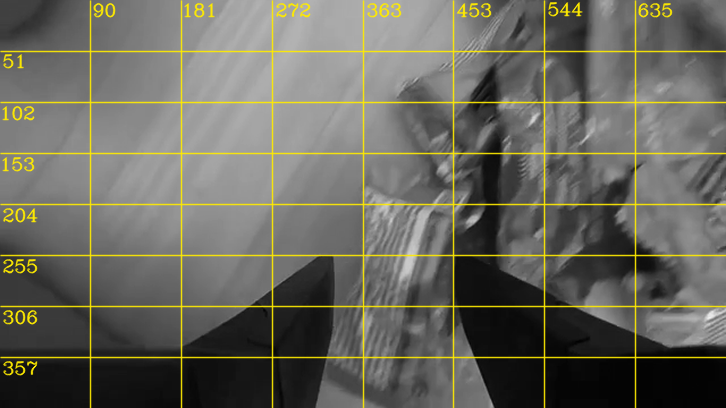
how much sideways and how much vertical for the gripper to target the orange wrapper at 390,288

Left by 0.1 inches, down by 0.2 inches.

